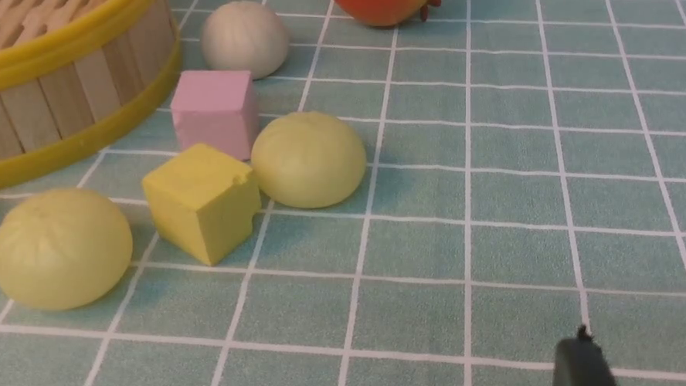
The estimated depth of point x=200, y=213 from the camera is 29 centimeters.
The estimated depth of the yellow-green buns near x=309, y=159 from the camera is 32 centimeters.
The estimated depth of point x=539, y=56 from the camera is 44 centimeters.
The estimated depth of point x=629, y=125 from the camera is 38 centimeters.
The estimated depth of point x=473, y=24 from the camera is 47 centimeters.
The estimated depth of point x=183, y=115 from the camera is 35 centimeters.
